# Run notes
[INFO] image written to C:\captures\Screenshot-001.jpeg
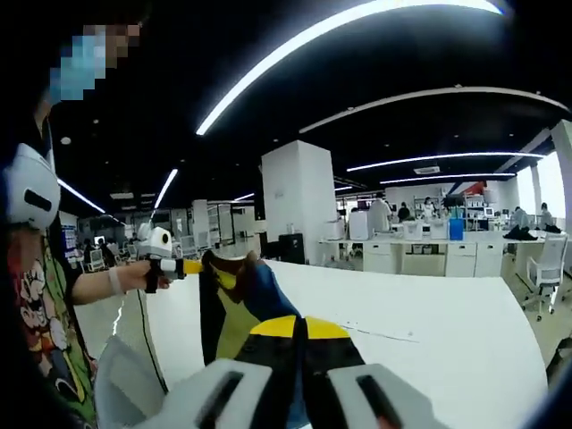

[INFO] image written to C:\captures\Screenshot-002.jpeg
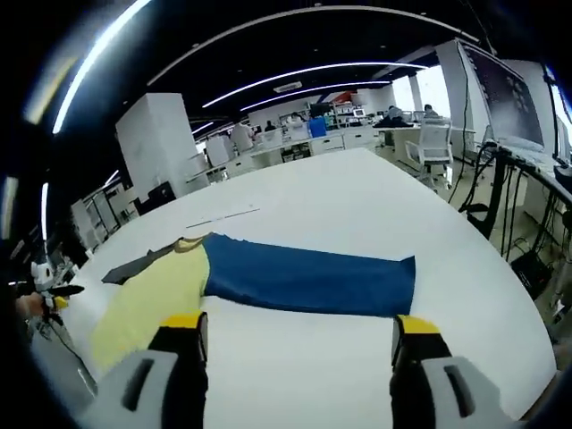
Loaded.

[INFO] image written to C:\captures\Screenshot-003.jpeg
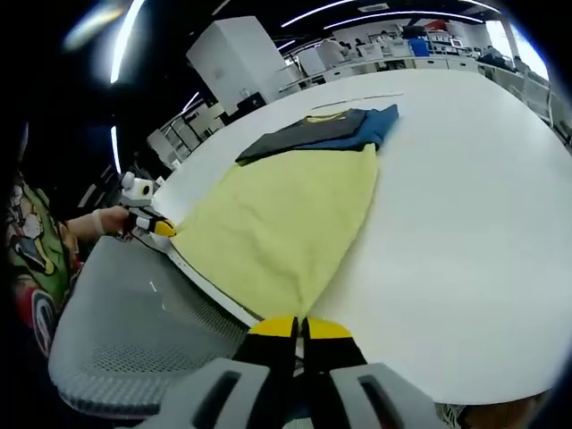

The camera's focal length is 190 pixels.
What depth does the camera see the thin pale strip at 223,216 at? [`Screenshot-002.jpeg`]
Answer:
~0.56 metres
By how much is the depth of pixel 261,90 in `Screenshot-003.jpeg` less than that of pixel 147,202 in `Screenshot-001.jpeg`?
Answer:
2.66 metres
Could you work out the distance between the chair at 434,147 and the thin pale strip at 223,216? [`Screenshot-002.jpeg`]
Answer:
~2.28 metres
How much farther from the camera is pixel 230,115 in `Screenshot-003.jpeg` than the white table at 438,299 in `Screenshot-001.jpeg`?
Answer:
1.99 metres
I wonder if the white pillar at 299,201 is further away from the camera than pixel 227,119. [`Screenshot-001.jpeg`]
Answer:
Yes
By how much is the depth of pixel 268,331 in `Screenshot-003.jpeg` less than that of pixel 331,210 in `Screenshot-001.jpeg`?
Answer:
3.48 metres
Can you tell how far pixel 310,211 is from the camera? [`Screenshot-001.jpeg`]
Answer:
~3.16 metres
